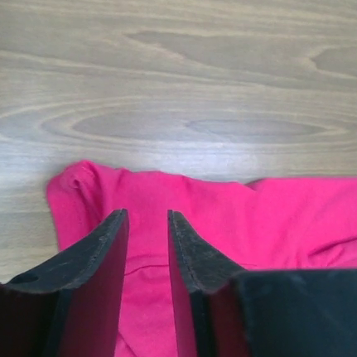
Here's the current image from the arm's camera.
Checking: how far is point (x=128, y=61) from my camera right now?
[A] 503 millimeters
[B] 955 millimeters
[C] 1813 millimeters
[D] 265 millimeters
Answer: [D]
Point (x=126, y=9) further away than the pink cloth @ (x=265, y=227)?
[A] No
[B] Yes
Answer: [A]
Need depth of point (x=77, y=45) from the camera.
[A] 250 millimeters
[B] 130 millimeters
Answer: [A]
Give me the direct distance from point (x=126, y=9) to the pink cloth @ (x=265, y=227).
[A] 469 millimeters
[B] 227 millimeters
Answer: [B]
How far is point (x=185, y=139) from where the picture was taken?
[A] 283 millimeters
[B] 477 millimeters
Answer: [A]
